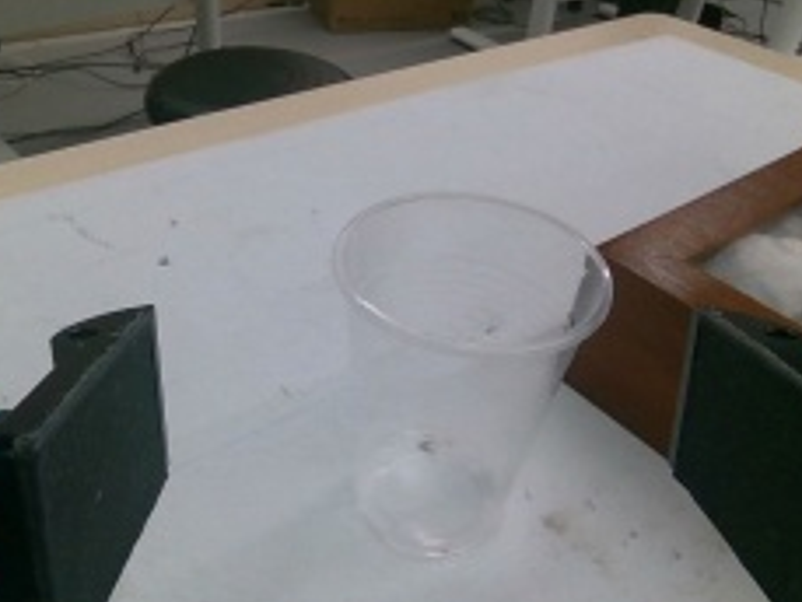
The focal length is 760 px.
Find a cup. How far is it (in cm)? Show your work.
Location: (474, 285)
Endpoints: (465, 193), (497, 531)
Apparent size = √((497 - 465)² + (531 - 193)²) = 340 px
Real size ≈ 10.4 cm
Distance from the camera = focal length × real size / apparent size = 760 × 10.4 / 340 = 23.2 cm
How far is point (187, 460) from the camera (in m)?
0.259
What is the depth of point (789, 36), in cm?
212.0
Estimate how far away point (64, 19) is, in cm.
170.4
